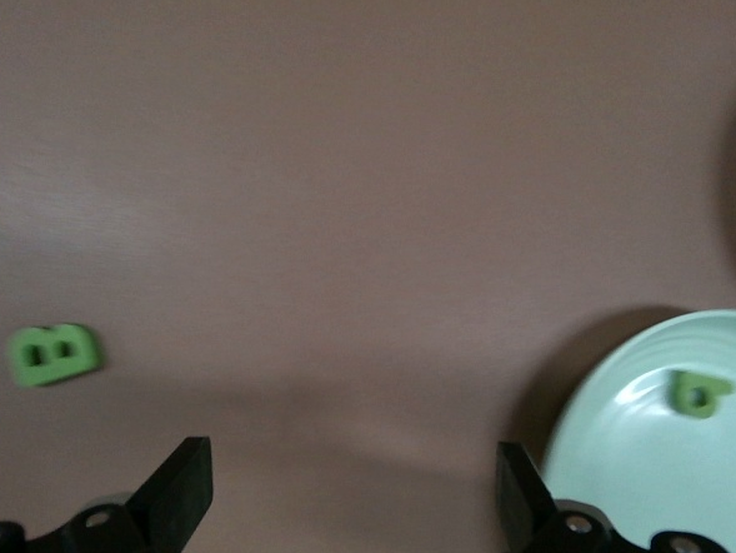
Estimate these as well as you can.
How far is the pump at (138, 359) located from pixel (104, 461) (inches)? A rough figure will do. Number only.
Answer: Not in this picture.
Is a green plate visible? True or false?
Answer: True.
